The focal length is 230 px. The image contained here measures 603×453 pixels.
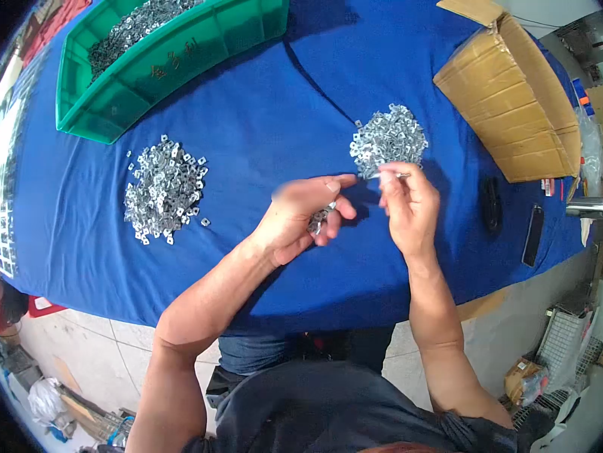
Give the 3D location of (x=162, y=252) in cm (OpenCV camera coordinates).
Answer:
(-23.2, 4.3, 33.3)

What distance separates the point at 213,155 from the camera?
32.5cm

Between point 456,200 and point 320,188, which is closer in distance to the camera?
point 320,188

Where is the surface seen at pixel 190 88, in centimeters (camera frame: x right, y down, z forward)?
(-19.4, -23.2, 31.2)

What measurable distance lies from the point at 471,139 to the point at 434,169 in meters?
0.129

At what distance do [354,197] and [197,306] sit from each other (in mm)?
271

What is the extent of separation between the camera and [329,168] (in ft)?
1.104

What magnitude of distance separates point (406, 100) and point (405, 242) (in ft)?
0.842

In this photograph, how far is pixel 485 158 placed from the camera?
0.345 m

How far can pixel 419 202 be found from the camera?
0.241 meters

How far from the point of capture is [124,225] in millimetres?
321

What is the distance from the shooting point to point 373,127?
0.327 meters

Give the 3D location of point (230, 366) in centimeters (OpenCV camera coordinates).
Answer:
(-16.3, 30.9, 43.1)

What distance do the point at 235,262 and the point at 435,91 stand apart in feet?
1.489

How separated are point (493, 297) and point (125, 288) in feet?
6.026

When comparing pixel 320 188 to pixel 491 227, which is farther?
pixel 491 227

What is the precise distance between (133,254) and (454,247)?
0.572 m

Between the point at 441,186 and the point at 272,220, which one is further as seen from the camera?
the point at 441,186

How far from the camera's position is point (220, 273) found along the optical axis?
0.942ft

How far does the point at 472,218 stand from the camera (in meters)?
0.348

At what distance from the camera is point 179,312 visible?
0.277 meters
